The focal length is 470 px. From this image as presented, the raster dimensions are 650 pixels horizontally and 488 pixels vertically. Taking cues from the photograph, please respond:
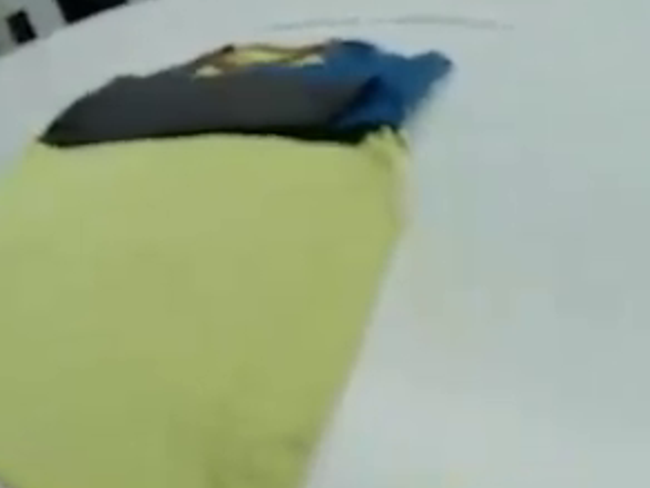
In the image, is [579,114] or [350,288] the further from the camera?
[579,114]

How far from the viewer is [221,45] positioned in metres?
0.531

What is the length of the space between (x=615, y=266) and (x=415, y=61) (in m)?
0.244

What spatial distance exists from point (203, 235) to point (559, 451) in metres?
0.189

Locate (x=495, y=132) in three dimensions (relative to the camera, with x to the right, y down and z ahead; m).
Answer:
(0.110, -0.071, 0.277)

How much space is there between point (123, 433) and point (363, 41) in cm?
40.6

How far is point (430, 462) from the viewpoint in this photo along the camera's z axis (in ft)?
0.437

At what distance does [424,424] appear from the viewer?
0.144 meters

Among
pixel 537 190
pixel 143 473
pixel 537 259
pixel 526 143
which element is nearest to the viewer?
pixel 143 473

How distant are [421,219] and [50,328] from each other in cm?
19.0

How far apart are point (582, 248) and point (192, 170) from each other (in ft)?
0.748

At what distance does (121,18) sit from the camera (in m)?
1.010

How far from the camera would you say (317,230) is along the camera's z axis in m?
0.222

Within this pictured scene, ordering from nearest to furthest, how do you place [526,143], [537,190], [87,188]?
[537,190]
[526,143]
[87,188]

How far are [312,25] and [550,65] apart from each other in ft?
0.956

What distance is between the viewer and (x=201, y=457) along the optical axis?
0.141 meters

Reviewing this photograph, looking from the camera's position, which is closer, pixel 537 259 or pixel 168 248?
pixel 537 259

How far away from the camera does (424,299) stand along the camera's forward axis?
7.27 inches

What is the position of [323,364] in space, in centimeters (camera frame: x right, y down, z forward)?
(0.0, 4.3, 16.6)

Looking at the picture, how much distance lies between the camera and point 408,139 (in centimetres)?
28.2

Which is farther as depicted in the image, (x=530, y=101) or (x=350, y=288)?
(x=530, y=101)

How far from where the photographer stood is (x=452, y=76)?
35.1cm

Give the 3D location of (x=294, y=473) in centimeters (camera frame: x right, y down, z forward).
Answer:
(-0.7, 7.2, 13.5)
